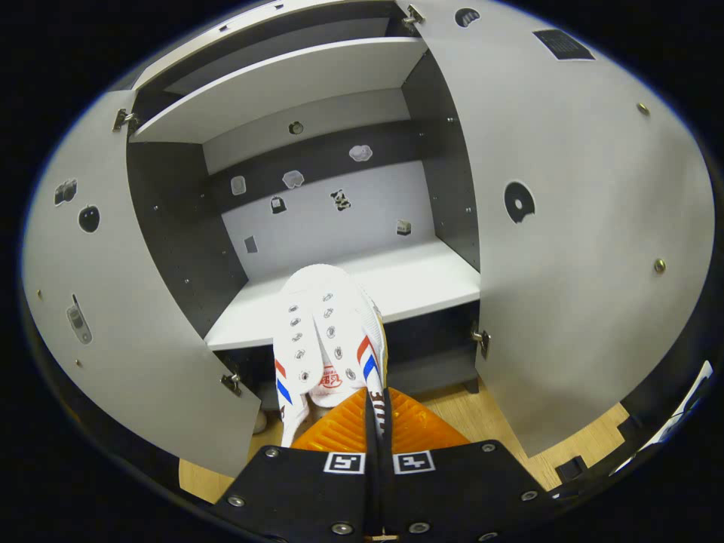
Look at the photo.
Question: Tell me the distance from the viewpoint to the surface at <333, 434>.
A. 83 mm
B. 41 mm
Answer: A. 83 mm

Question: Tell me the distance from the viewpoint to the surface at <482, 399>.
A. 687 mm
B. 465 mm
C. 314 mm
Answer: B. 465 mm

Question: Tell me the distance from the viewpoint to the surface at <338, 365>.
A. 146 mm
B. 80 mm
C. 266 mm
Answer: A. 146 mm

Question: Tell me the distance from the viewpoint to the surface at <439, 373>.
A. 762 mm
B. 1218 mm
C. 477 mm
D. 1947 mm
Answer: C. 477 mm

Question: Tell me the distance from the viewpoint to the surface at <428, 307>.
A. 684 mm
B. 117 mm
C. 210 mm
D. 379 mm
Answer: D. 379 mm

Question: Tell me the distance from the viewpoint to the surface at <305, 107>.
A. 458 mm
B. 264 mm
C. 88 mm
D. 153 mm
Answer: A. 458 mm

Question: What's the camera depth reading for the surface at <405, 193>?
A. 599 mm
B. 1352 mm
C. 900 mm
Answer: A. 599 mm

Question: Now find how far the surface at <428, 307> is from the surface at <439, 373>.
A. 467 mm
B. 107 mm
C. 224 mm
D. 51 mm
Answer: C. 224 mm

